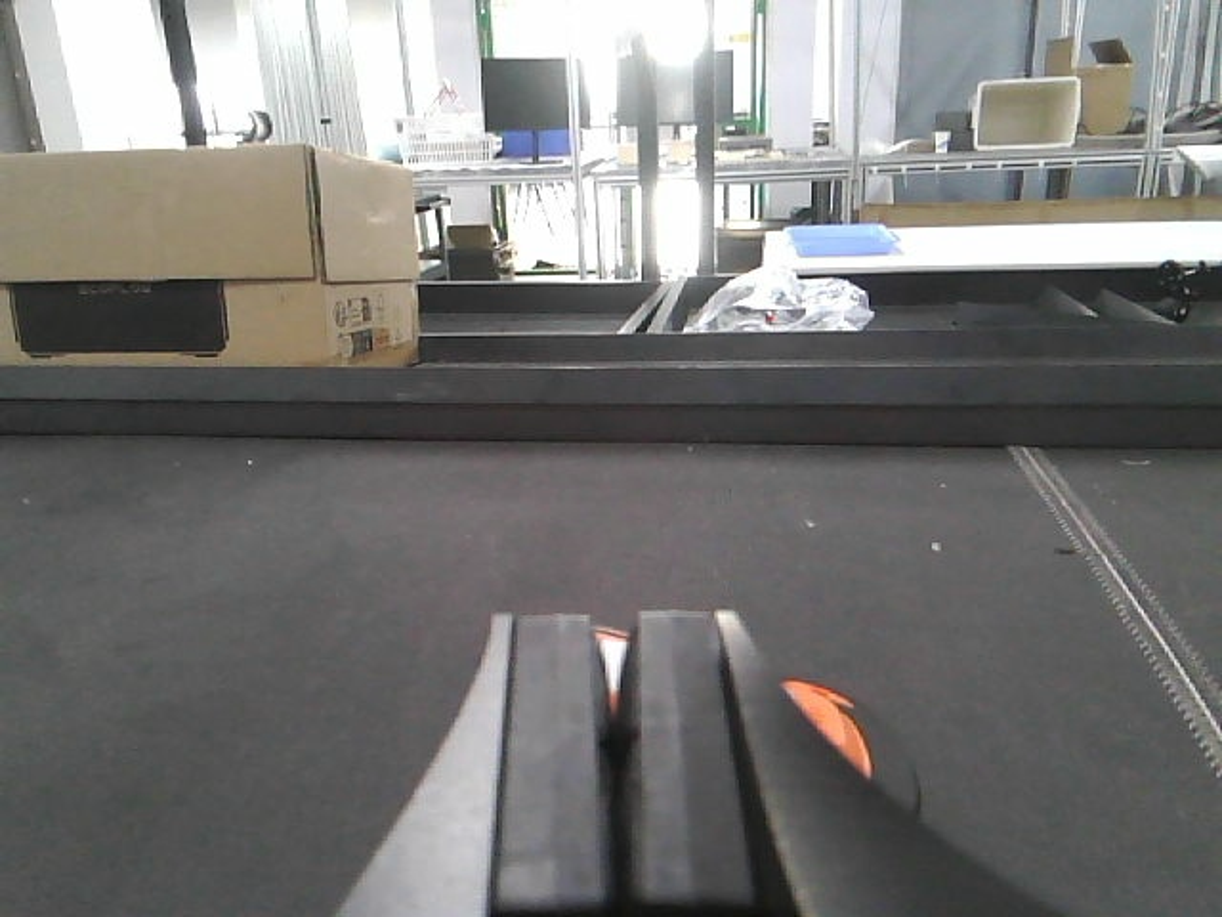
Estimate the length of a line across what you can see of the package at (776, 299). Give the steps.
Physical size ≈ 27.2 cm
Opposite edges: (711, 299), (867, 299)
Apparent size = 867 − 711 = 156 px
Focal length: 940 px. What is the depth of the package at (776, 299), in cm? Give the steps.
Distance from the camera = focal length × physical size / apparent size = 940 × 27.2 / 156 = 163.9 cm
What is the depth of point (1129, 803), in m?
0.450
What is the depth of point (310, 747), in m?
0.518
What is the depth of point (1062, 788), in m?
0.462
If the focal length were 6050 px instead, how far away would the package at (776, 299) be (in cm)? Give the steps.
Distance from the camera = focal length × physical size / apparent size = 6050 × 27.2 / 156 = 1054.9 cm
